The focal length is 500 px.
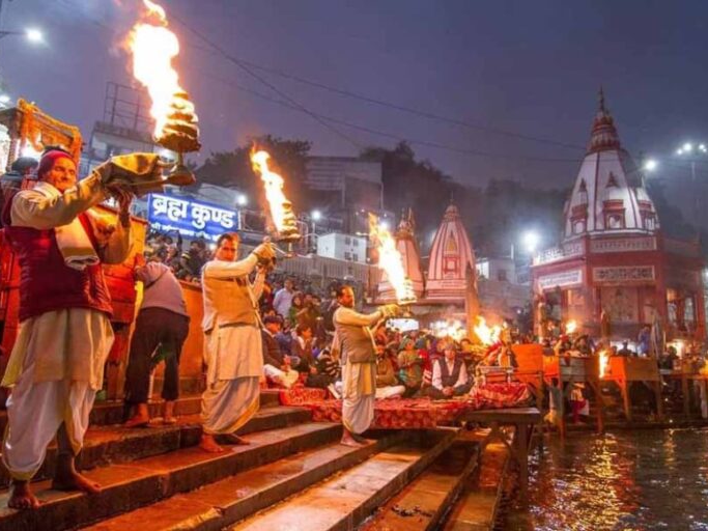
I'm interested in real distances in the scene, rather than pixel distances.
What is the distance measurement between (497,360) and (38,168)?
39.1 feet

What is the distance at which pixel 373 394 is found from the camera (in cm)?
716

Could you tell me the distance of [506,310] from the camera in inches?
1548

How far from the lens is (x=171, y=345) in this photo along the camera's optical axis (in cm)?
515

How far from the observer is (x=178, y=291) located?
533cm

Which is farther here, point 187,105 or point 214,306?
point 214,306

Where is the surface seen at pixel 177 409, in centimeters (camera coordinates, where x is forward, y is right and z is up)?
(562, -198, -161)

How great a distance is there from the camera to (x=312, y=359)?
12101 millimetres

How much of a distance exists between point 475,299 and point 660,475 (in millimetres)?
11328

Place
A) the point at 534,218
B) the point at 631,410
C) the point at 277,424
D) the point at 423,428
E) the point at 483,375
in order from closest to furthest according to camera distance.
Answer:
the point at 277,424 < the point at 423,428 < the point at 483,375 < the point at 631,410 < the point at 534,218

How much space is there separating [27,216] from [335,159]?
46734 mm

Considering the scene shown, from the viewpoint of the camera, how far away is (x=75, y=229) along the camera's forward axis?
119 inches

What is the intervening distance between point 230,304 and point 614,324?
28775 mm

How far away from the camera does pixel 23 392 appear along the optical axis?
2697mm

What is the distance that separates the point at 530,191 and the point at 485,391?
58064mm

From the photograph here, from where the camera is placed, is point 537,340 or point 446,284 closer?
point 537,340

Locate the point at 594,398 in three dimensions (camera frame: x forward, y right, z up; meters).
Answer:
(17.82, 8.54, -4.73)

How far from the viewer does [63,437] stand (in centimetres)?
295

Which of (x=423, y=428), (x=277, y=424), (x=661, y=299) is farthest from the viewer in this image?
(x=661, y=299)

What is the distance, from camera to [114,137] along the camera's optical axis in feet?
124

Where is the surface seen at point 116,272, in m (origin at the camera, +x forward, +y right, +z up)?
(5.35, -2.53, -0.07)

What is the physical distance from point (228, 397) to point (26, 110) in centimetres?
621
